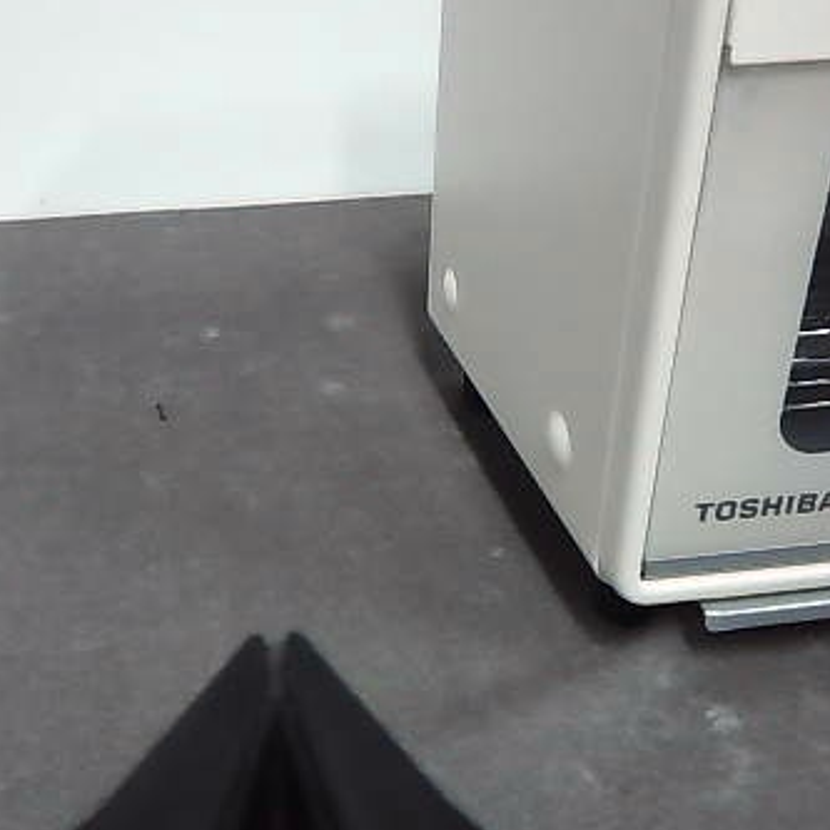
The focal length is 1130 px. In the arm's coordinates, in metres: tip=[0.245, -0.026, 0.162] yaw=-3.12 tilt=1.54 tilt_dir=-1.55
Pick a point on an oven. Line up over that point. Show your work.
Oven: at (634, 218)
Going straight down, the gripper lands: below the image
Offset right in the image ≈ 0.089 m
Offset up in the image ≈ 0.176 m
Image right, in the arm's axes = (cos(yaw), sin(yaw)) = (cos(-3.12), sin(-3.12)) = (-1.000, -0.022)
Image up, in the arm's axes = (-sin(yaw), cos(yaw)) = (0.022, -1.000)
Move = offset right × image right + offset up × image up = 0.089 × (-1.000, -0.022) + 0.176 × (0.022, -1.000) = (-0.085, -0.178) m
Target = tip + move = (0.245, -0.026) + (-0.085, -0.178) = (0.160, -0.204) m
Length of the move = √((-0.085)² + (-0.178)²) = 0.197 m
Lined up before moving (within 0.02 m)? 0.197 ≥ 0.02, so no
